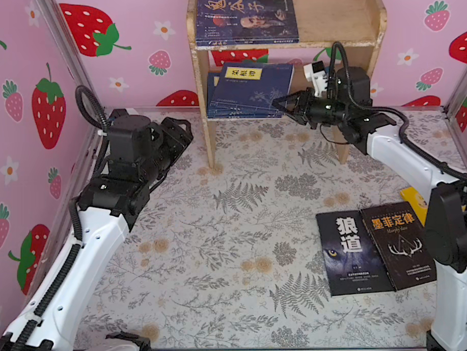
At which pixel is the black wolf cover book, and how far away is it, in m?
(353, 266), 0.886 m
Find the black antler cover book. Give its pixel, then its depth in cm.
(392, 228), 94.6 cm
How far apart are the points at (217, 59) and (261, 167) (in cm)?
35.7
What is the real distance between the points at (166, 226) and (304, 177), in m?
0.41
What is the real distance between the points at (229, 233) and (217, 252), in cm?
5.9
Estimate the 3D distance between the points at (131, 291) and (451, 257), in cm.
68.5
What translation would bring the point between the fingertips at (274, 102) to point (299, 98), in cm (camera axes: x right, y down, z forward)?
5.5, -0.5, -4.6
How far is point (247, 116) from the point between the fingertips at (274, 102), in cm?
8.1
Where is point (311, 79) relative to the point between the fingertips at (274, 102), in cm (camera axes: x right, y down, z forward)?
8.3, -4.9, -3.3
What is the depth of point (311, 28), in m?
0.80
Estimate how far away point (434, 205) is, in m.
0.55
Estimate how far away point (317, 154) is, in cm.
112.5
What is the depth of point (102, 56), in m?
1.12
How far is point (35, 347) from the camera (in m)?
0.40
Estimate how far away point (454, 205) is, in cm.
53.5
